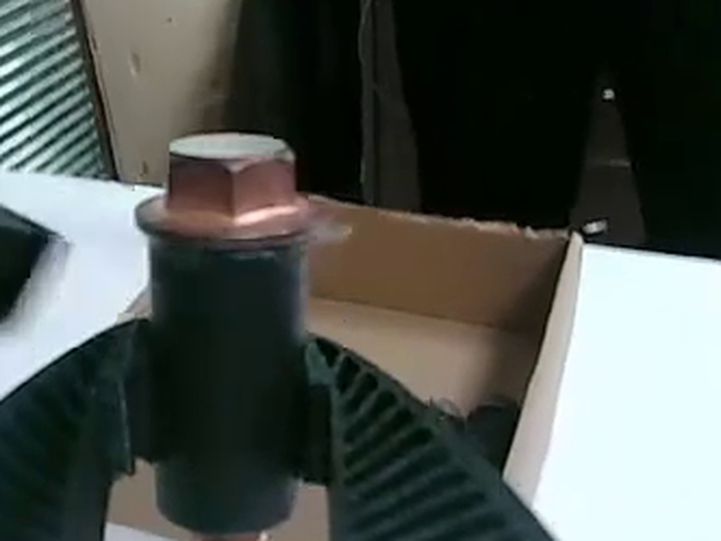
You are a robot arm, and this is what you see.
Please tell me the depth of the copper bolt @ (233,187) as seen from the camera. -> about 12 cm
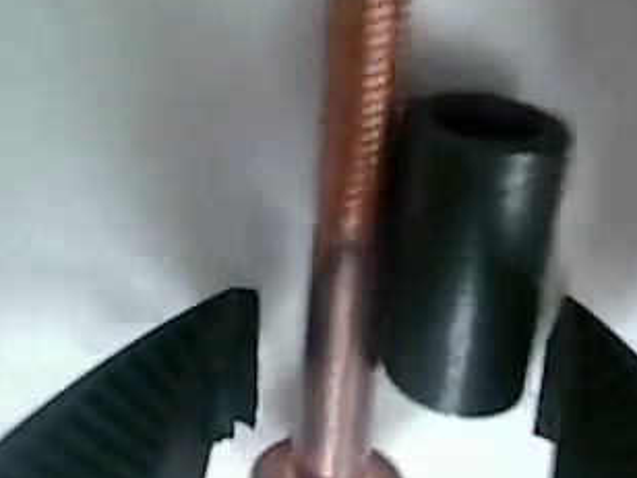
Please tell me the depth of the black sleeve @ (466,255) as seen from the camera. -> about 12 cm
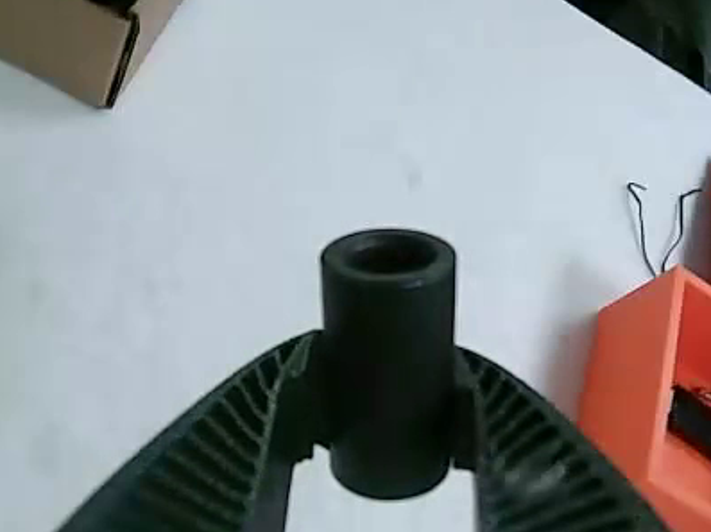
Please tell me the depth of the spot at pixel (624,498) as seen from the camera. -> about 9 cm
